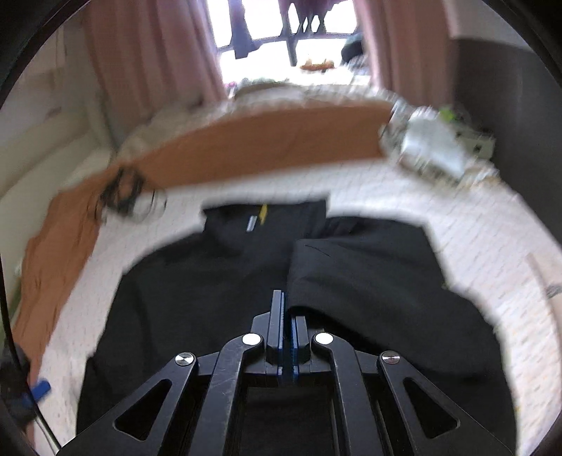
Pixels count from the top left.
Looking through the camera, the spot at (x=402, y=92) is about 1010 millimeters away.
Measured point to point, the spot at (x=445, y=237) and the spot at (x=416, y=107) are 1376 millimeters apart.
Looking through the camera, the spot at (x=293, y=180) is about 502 millimeters away.
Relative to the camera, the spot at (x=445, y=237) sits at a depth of 299 millimeters.
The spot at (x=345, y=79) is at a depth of 1296 millimeters.
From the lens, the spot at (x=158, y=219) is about 487 millimeters away.
